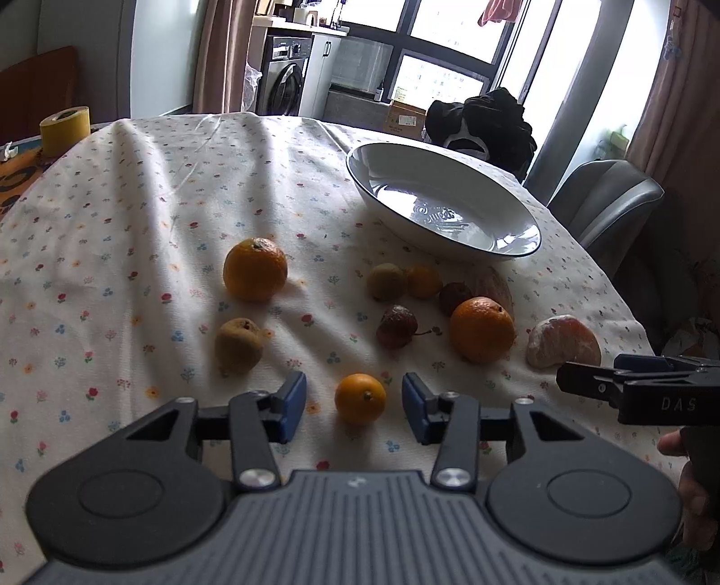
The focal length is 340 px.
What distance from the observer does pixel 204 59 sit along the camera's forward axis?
2.613ft

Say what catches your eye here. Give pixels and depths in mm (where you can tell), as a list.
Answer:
- small orange (360, 398): 143 mm
- dark red fruit (396, 326): 180 mm
- white bowl (443, 203): 335 mm
- yellow tape roll (65, 129)
- brown fruit (239, 344): 146 mm

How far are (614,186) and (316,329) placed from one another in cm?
117.2

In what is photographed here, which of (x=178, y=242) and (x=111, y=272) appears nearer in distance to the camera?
(x=111, y=272)

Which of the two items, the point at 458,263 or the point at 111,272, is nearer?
the point at 111,272

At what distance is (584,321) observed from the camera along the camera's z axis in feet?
0.87

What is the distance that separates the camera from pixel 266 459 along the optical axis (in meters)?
0.07

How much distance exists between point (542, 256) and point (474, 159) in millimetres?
277

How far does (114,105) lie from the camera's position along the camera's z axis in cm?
60.7

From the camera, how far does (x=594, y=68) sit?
0.75 m

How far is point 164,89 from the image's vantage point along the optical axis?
0.72m

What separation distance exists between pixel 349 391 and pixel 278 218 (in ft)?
0.51

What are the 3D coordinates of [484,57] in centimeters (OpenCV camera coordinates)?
(99.5, -185.7, 192.4)

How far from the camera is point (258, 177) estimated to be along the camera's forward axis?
28.9cm

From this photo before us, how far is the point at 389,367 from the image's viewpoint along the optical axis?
0.18 m

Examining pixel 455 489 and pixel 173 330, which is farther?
pixel 173 330

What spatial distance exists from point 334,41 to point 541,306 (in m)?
2.48

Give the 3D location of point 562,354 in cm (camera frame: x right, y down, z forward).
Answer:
(15.3, 4.1, 21.0)
